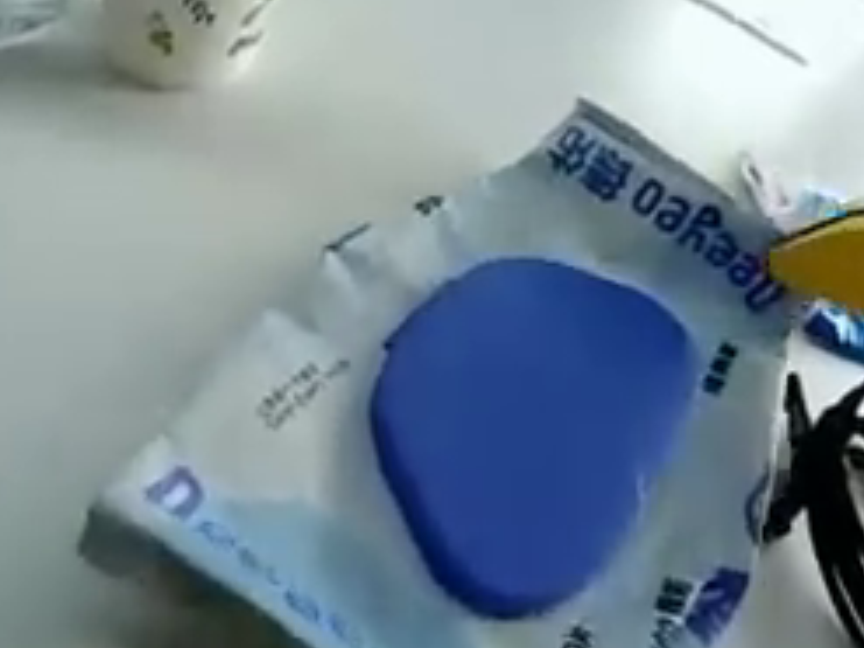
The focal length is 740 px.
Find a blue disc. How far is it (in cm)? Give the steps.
Pixel: (533, 387)
Edge pixels: (387, 361), (644, 497)
Span in the image = √((644 − 387)² + (497 − 361)²) = 291 px
Physical span ≈ 7.0 cm
Depth = focal length × physical span ÷ span in the image = 740 × 7.0 ÷ 291 = 17.8 cm
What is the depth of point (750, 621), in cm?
19.2
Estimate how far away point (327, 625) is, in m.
0.137
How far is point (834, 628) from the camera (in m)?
0.206
